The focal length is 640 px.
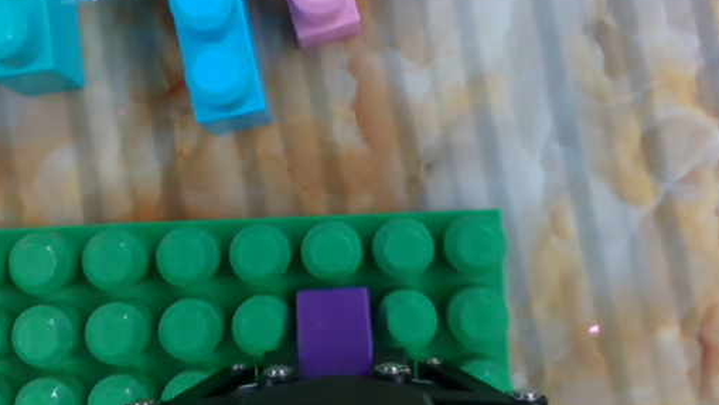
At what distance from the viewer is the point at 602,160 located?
1.070ft

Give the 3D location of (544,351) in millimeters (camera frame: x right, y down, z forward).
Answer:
(91, 74, 321)

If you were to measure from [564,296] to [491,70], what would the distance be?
0.12m

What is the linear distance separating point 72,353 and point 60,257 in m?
0.04

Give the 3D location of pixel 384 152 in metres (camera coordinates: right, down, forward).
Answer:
(0.013, -0.025, 0.323)

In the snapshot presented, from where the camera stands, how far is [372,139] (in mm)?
323

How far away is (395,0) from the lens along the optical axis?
1.069 feet

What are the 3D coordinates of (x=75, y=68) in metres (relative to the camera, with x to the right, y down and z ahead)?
(-0.138, -0.065, 0.307)

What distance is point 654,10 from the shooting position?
1.081 ft

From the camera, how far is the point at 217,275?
23.2 centimetres

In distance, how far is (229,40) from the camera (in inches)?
10.90

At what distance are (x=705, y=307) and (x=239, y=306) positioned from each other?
0.24 m

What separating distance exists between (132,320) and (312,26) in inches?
6.26

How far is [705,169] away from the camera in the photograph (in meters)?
0.33

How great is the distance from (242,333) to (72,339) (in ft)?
0.21

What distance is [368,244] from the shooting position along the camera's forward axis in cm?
23.0

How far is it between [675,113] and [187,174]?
0.812 feet

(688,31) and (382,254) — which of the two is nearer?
(382,254)

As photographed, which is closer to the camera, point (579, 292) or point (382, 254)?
point (382, 254)

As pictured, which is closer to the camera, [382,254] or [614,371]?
[382,254]

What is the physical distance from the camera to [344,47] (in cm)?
32.4
